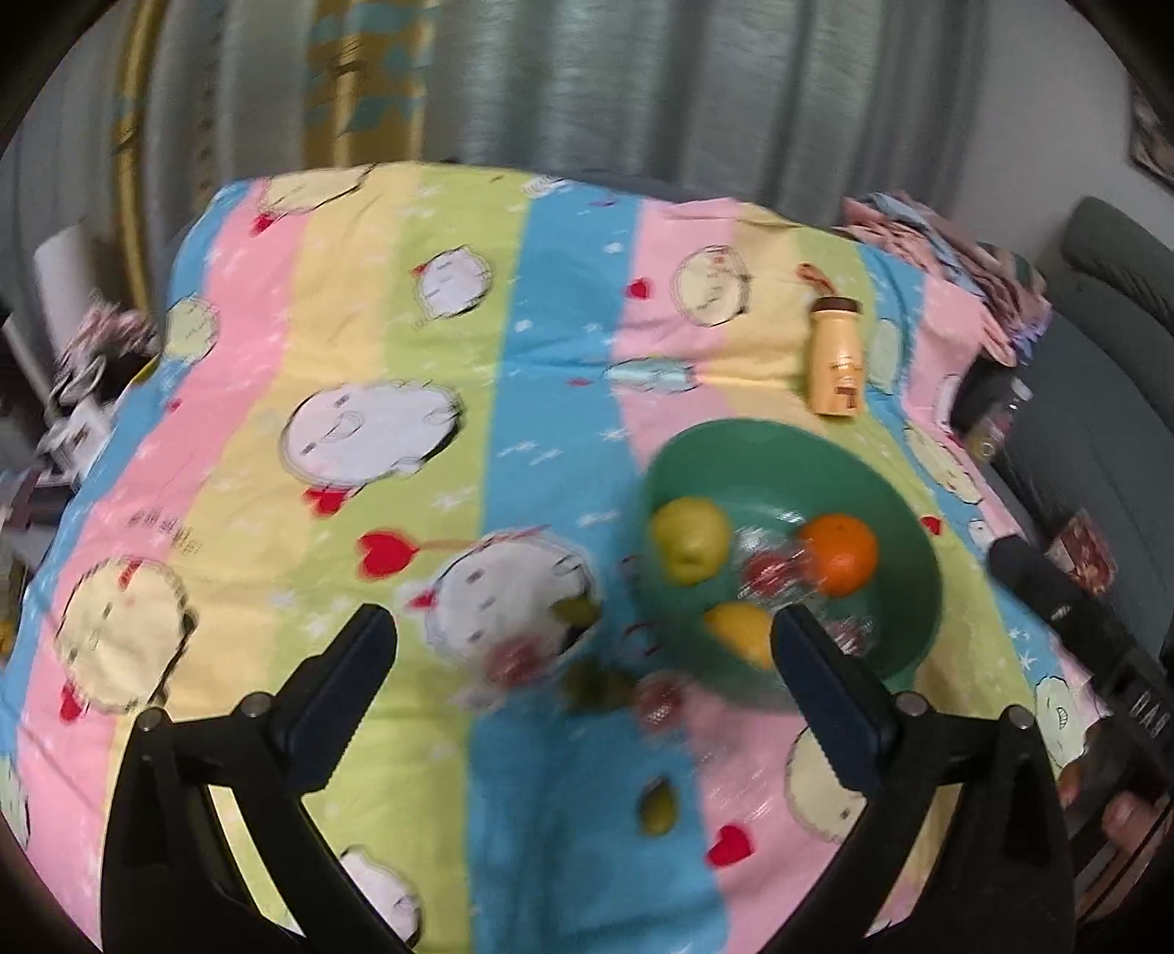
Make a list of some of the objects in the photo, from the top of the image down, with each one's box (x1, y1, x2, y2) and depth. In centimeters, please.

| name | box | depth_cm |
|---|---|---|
| orange bottle | [808, 296, 864, 416] | 44.2 |
| green bowl | [639, 419, 942, 709] | 32.4 |
| yellow lemon | [650, 497, 733, 586] | 25.9 |
| orange fruit | [798, 513, 879, 598] | 26.3 |
| red wrapped candy | [740, 541, 814, 603] | 26.7 |
| small green fruit | [551, 594, 602, 631] | 25.6 |
| yellow lemon | [704, 601, 776, 669] | 21.8 |
| red wrapped candy | [825, 616, 874, 657] | 23.0 |
| red wrapped candy | [485, 636, 549, 690] | 21.3 |
| small green fruit | [560, 657, 605, 715] | 21.8 |
| small green fruit | [601, 669, 638, 712] | 22.1 |
| red wrapped candy | [632, 673, 685, 735] | 20.9 |
| small green fruit | [638, 776, 679, 837] | 17.6 |

